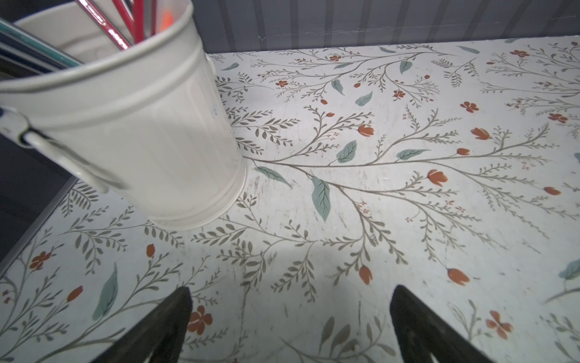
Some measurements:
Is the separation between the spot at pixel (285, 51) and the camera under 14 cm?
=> No.
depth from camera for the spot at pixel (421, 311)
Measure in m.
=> 0.077 m.
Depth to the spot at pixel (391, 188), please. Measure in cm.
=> 16.9 cm.
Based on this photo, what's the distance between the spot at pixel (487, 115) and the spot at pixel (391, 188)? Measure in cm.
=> 14.2 cm.
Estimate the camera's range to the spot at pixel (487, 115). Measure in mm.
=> 209 mm.
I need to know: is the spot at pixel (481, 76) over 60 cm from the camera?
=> No.
